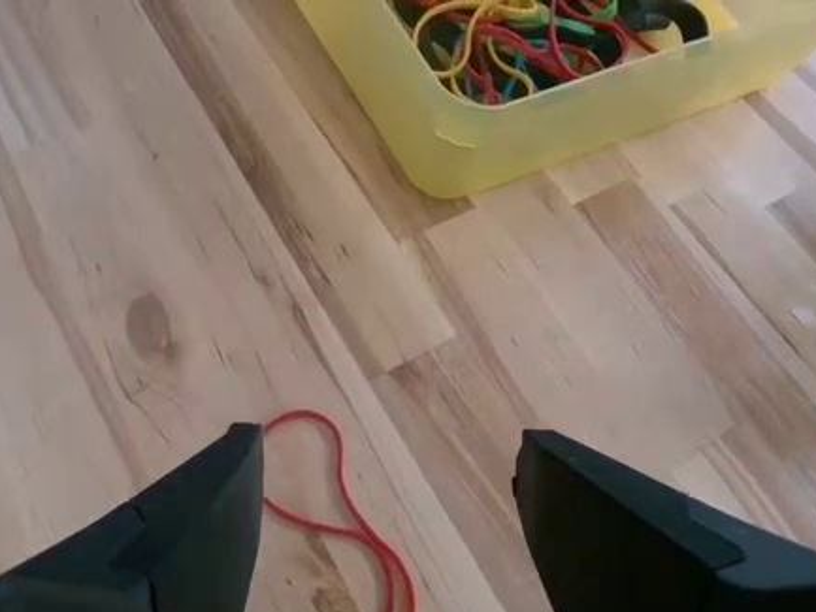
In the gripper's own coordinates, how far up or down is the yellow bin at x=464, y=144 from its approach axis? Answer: Move the gripper 44 millimeters up.
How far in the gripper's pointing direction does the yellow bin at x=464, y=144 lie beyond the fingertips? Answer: Estimated 149 millimeters.
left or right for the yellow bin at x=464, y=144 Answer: That's right.
